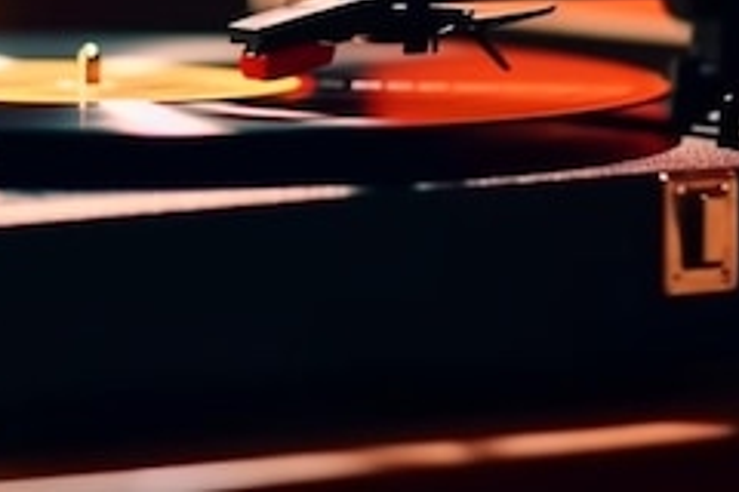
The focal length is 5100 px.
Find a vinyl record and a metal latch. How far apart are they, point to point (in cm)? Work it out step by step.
Vinyl record: at (81, 112), depth ~ 121.0 cm
Metal latch: at (700, 232), depth ~ 120.1 cm
Difference in the image plane ~ 14.9 cm
Depth difference = 121.0 - 120.1 = 0.9 cm
Straight-line distance = sqrt(difference in the image plane**2 + depth difference**2) = sqrt(14.9**2 + 0.9**2) = 14.9 cm
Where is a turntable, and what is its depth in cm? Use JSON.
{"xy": [220, 201], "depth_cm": 113.6}
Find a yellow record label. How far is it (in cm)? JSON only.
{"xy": [75, 84], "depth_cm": 131.5}
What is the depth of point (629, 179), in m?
1.19
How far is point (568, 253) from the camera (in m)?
1.18
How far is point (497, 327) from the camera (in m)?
1.17
